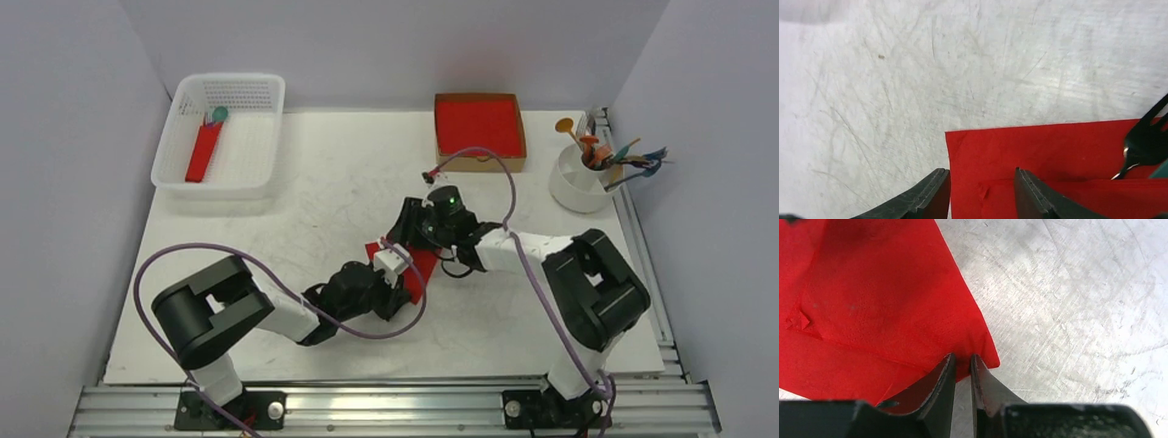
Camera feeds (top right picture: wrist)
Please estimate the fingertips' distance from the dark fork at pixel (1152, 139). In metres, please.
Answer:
0.100
